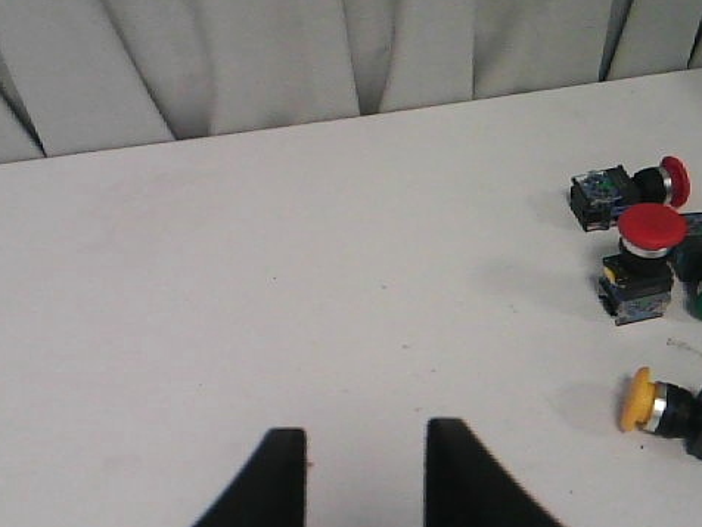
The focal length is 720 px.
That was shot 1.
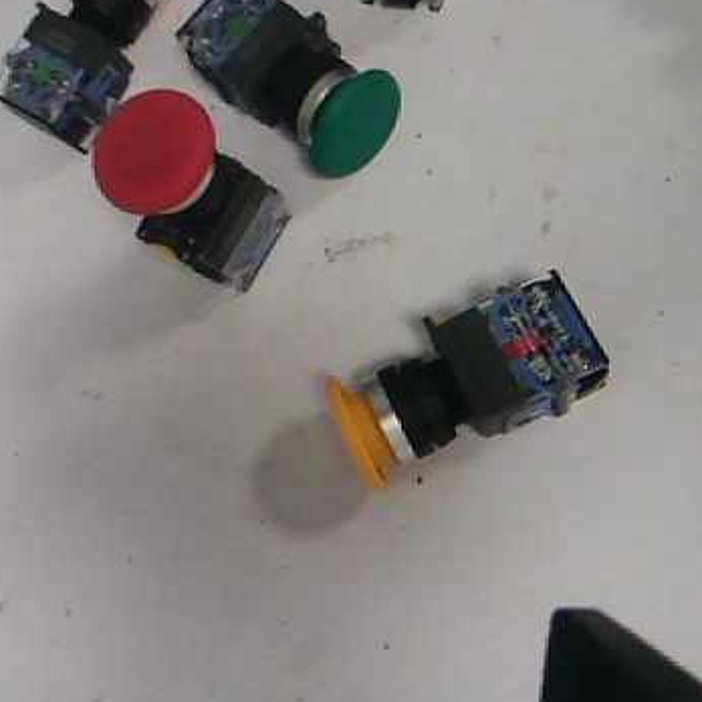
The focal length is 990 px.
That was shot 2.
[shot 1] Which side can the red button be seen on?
Right
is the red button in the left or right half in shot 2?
Left
